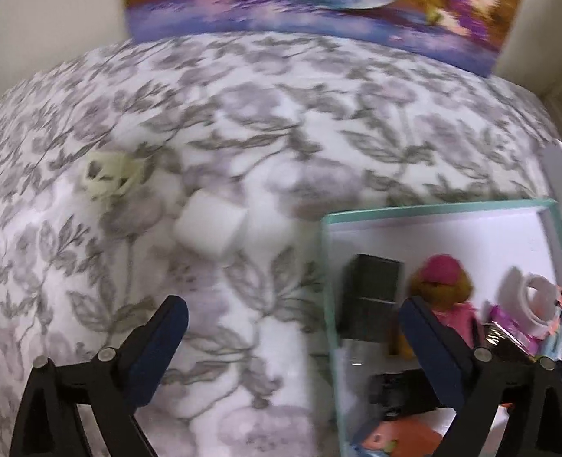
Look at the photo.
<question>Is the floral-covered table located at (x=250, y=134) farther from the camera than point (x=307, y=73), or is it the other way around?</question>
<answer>point (x=307, y=73)</answer>
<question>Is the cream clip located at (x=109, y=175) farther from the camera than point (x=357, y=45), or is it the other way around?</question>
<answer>point (x=357, y=45)</answer>
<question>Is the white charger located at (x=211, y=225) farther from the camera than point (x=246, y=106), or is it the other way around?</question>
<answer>point (x=246, y=106)</answer>
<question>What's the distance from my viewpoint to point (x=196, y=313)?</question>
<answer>17.6 centimetres</answer>
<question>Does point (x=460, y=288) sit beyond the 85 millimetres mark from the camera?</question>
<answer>yes</answer>
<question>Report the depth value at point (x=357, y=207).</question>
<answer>20.4 centimetres</answer>
